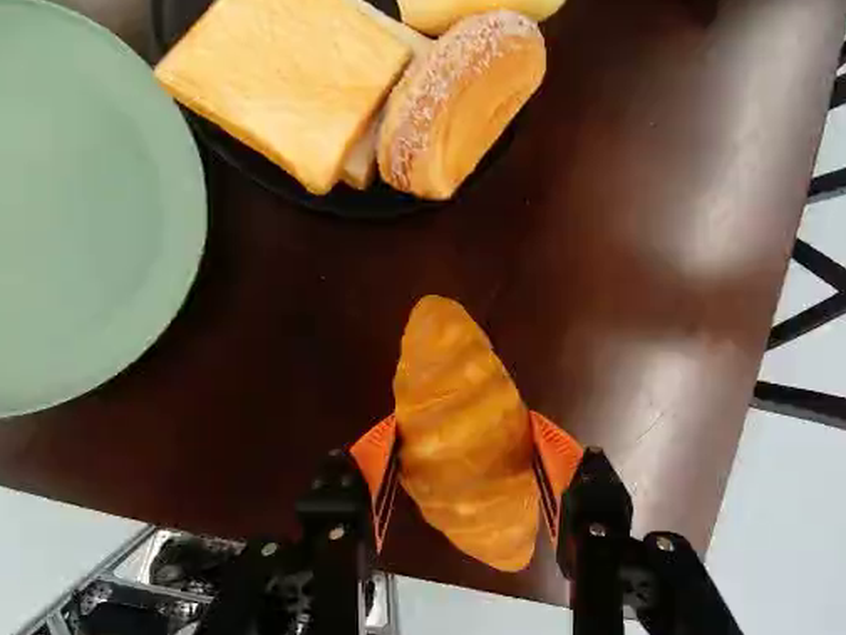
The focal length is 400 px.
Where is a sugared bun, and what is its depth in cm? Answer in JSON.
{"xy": [461, 106], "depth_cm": 23.5}
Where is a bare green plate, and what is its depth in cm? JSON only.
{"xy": [39, 218], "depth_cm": 23.7}
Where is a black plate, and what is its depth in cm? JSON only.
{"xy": [220, 138], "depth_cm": 24.9}
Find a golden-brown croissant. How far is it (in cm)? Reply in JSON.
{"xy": [464, 419], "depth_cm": 16.6}
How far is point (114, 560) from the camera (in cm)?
68.9
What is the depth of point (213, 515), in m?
0.268
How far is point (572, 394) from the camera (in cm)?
32.1
